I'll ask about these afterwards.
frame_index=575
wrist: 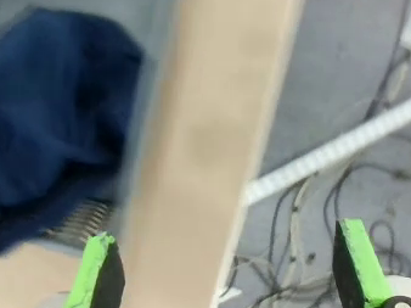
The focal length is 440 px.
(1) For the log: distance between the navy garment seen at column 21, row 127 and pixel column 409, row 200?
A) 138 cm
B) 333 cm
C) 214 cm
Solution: A
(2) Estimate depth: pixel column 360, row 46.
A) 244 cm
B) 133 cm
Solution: B
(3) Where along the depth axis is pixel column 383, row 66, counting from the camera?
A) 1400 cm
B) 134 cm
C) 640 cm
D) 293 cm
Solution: B
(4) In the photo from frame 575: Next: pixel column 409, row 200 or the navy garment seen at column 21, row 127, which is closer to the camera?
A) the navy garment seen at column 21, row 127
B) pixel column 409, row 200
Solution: A
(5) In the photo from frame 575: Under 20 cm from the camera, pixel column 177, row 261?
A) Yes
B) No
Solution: B
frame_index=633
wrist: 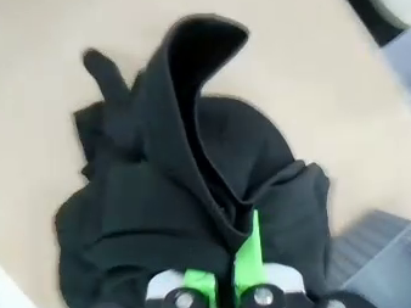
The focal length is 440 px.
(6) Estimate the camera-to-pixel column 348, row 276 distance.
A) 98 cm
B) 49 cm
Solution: B
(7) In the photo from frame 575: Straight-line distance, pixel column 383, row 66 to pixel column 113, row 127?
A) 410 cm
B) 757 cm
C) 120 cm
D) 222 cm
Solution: C
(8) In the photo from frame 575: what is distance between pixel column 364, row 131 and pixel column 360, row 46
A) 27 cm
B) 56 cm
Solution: A
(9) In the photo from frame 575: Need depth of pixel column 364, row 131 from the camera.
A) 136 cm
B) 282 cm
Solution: A
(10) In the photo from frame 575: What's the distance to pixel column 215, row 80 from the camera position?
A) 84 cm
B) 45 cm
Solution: B
